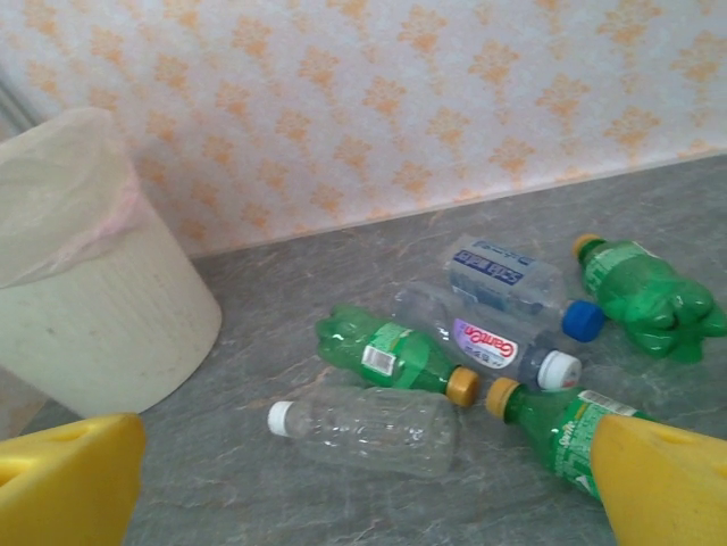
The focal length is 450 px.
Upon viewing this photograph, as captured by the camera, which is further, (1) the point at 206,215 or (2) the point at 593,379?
(1) the point at 206,215

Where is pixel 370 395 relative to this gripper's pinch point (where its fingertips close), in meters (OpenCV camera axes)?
(0.002, 0.064, 0.256)

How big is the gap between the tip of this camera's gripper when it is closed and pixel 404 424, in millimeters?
237

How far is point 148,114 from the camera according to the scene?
68.3 cm

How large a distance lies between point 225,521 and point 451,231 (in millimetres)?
406

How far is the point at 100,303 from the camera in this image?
451mm

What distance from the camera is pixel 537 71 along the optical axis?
527mm

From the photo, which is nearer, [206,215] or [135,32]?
[135,32]

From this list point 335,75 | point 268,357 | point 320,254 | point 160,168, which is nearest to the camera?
point 268,357

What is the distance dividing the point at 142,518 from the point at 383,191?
50.1 cm

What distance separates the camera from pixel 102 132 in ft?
1.464

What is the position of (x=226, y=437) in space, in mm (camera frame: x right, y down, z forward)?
(-144, 171, 451)

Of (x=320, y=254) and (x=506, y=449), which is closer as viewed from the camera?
(x=506, y=449)

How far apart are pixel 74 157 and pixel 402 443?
0.389 meters

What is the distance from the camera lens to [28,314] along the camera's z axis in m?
0.420

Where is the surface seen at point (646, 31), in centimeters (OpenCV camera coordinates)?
(30.3, -25.9, 47.8)

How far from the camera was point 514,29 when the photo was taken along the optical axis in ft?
1.656

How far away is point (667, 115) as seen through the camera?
0.526 metres

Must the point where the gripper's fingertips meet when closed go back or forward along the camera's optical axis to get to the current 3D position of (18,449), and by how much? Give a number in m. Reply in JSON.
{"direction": "back", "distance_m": 0.020}

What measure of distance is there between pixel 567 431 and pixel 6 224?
1.528ft

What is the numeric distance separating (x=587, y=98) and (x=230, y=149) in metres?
0.508

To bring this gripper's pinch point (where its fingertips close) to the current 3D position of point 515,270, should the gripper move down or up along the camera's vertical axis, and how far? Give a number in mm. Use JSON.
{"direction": "up", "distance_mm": 34}

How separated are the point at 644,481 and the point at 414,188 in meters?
0.610

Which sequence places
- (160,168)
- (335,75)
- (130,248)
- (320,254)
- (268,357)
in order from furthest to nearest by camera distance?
(160,168)
(320,254)
(335,75)
(268,357)
(130,248)

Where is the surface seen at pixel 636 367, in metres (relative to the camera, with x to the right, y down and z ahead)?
(0.212, 0.078, 0.348)

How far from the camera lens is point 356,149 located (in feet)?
2.118

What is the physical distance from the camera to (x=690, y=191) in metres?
0.474
